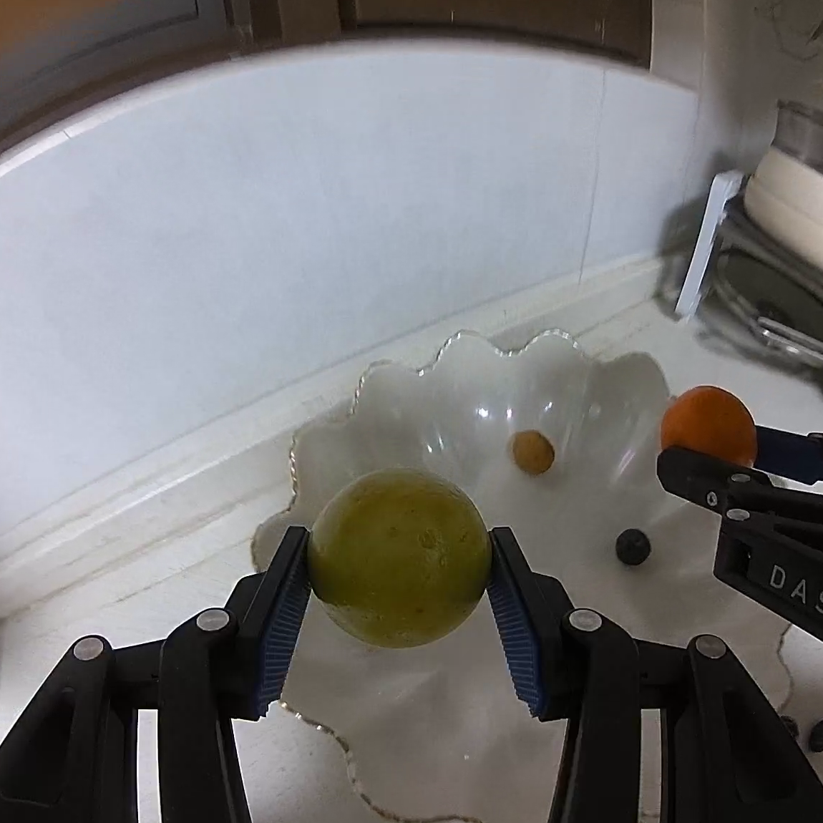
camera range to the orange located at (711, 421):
140 millimeters.
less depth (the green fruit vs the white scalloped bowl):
The green fruit.
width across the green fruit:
43 millimeters.
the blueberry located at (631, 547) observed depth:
222 millimeters.
